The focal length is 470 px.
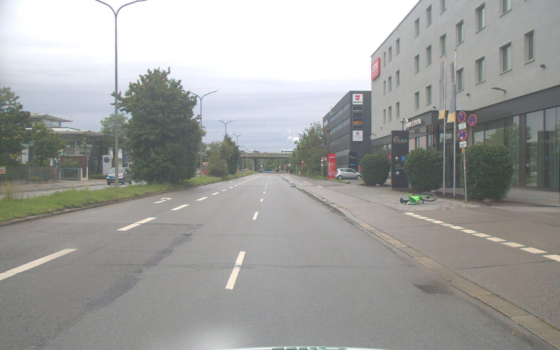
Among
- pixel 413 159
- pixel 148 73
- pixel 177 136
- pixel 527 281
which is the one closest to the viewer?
pixel 527 281

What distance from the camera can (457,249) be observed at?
883cm

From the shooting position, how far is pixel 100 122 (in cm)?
7870

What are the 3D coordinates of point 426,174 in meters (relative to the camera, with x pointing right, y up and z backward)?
(7.93, -0.12, -26.34)

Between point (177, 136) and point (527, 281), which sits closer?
point (527, 281)

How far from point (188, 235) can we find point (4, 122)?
41614mm

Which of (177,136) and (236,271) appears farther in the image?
(177,136)

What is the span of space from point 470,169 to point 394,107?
3118 centimetres

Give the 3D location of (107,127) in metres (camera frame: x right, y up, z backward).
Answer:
(-28.86, 6.95, -76.71)

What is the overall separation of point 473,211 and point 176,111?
23.7 m

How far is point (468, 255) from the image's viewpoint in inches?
323

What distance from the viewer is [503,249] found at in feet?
28.0

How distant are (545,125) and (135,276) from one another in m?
21.9

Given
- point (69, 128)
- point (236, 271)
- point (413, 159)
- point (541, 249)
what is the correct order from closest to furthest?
point (236, 271) → point (541, 249) → point (413, 159) → point (69, 128)

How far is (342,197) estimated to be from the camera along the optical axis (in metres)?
23.9

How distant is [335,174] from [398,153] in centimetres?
3451

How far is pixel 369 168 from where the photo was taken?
39259 millimetres

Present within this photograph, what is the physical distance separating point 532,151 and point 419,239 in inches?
683

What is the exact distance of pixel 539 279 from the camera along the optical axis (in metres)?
6.29

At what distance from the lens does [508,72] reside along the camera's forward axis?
2599 centimetres

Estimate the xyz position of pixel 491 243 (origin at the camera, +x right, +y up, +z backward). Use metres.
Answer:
(4.04, -1.32, -9.21)

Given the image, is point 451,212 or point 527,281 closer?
point 527,281

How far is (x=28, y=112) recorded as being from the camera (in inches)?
1829
